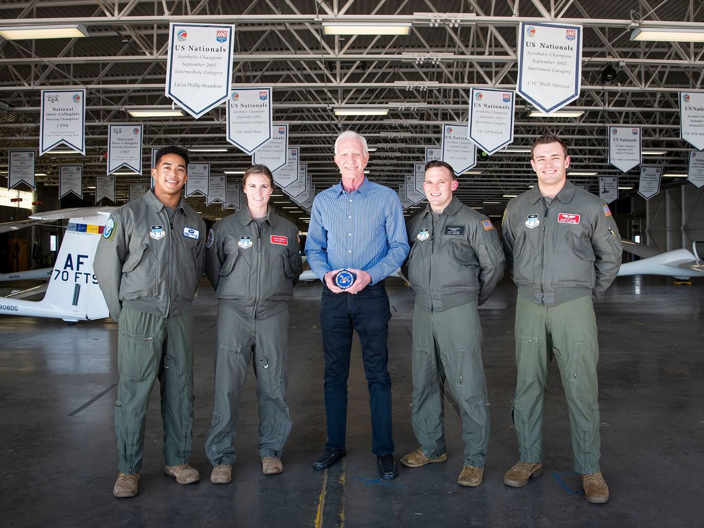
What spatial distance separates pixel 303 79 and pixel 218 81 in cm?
725

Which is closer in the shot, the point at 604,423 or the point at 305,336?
the point at 604,423

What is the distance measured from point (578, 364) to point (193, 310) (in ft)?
32.8

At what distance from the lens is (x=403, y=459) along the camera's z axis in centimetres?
312

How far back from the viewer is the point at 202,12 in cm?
1192

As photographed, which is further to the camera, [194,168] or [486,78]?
[194,168]

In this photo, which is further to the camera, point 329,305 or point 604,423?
point 604,423

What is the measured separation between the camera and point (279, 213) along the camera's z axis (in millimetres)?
52119

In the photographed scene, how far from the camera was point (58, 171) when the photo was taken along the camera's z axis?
29.2 metres

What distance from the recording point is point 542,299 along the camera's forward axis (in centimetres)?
288

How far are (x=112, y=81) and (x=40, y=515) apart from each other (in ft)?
51.5

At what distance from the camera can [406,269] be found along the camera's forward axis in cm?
358

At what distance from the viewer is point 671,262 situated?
58.2ft

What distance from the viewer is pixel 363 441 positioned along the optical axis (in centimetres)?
353

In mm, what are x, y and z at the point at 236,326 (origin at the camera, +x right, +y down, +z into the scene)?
(-640, 348, 2955)

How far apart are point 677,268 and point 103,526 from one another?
63.4 feet

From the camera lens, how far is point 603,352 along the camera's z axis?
673 centimetres

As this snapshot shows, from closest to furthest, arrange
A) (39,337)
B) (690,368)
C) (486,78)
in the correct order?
(690,368), (39,337), (486,78)

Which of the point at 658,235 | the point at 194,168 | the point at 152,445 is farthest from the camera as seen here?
the point at 658,235

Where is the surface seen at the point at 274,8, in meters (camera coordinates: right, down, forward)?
(-1.43, -4.68, 9.78)

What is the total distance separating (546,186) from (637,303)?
36.9 feet

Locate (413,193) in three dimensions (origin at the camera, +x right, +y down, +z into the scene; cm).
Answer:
(278, -318, 2439)

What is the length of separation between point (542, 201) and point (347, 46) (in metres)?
9.13
